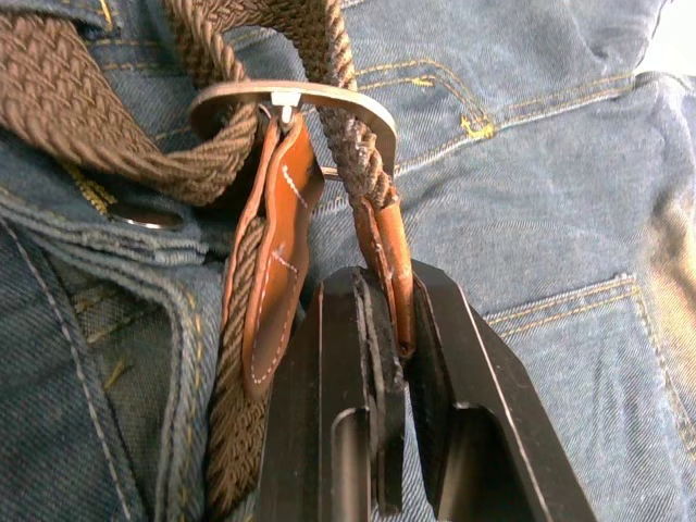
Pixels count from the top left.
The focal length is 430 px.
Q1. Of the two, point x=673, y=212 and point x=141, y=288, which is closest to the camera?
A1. point x=141, y=288

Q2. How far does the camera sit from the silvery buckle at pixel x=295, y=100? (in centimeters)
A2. 7.8

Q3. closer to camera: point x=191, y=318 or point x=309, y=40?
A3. point x=191, y=318

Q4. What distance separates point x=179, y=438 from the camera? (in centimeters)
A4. 6.9

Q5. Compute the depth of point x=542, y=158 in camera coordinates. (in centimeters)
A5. 20.0

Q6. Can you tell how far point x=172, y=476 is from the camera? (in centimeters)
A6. 6.9

